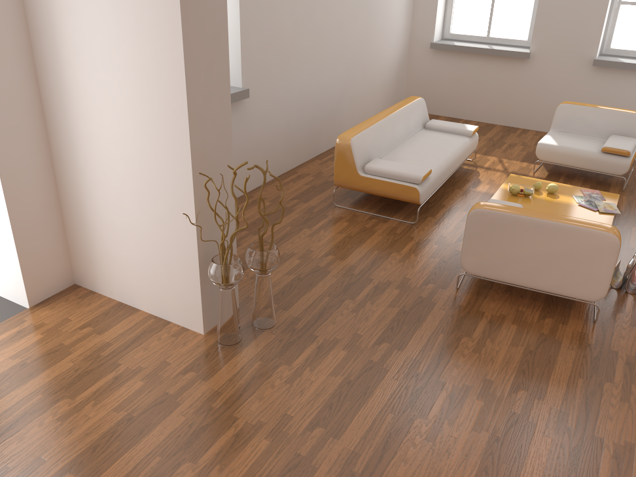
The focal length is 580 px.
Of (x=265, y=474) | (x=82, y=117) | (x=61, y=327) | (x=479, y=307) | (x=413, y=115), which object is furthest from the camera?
(x=413, y=115)

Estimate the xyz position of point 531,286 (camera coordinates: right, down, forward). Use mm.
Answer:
(1381, 309, 3741)

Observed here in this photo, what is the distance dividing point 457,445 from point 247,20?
12.4 ft

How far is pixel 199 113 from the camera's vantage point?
2.97 meters

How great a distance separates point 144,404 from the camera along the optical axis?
9.70 feet

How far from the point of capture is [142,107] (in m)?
3.04

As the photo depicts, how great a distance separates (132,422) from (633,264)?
3.40 meters

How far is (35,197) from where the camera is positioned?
3.54m

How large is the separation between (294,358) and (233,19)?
9.83 feet

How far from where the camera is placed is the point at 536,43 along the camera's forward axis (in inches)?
292

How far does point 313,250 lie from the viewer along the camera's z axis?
4.51 m

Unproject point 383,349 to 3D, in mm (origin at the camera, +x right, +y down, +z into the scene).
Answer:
(386, 653, 3407)

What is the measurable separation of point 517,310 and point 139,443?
2.46 meters

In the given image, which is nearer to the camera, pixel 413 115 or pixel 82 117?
pixel 82 117

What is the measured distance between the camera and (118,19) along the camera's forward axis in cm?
289

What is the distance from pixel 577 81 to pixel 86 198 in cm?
629

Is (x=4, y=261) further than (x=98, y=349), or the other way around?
(x=4, y=261)

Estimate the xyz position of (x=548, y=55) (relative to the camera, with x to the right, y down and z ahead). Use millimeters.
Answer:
(2955, -2347, 7389)

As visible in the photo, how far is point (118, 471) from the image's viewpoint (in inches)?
101

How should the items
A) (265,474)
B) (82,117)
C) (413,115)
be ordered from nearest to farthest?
1. (265,474)
2. (82,117)
3. (413,115)

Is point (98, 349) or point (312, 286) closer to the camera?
point (98, 349)

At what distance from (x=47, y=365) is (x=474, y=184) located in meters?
4.28

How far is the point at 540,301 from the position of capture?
3.92 metres
